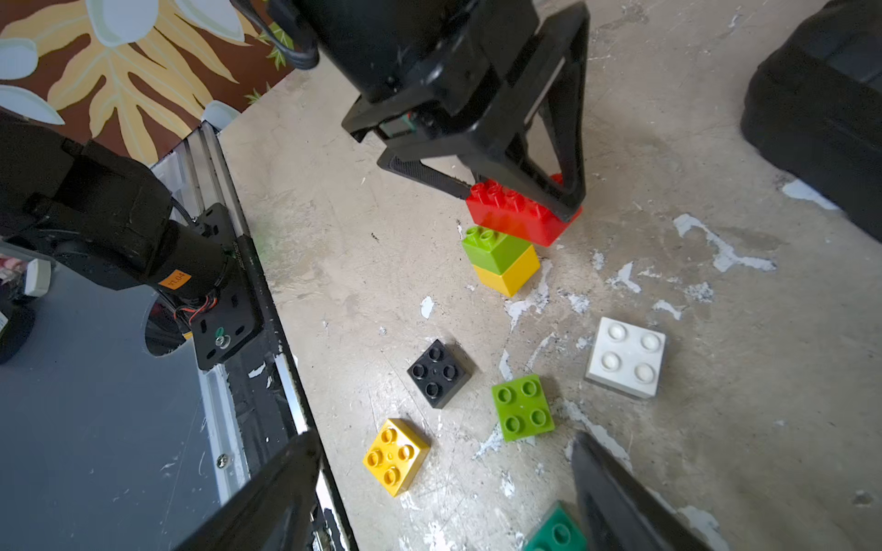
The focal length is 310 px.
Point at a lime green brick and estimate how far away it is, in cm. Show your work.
Position in the image: (494, 249)
Endpoints: (462, 241), (517, 259)
Span in the image = sqrt((517 - 462)^2 + (259 - 241)^2) = 58 px
Real span ≈ 3.7 cm
Distance = focal length * real span / span in the image = 310 * 3.7 / 58 = 19.8 cm
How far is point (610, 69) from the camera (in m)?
0.29
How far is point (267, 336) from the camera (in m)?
0.30
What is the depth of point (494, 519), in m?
0.19
